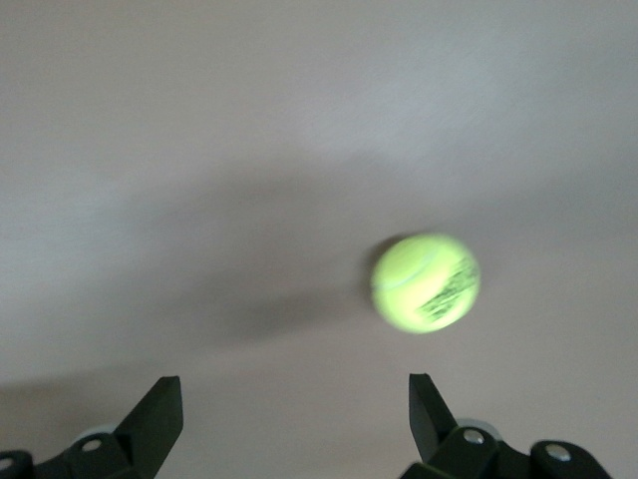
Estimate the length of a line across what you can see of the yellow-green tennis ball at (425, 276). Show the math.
Real size: about 6.9 cm
Endpoints: (425, 235), (425, 332)
Size in pixels = 332 - 235 = 97 px
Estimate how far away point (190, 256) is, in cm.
31.4
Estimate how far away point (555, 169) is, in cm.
28.9
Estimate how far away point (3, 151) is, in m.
0.30
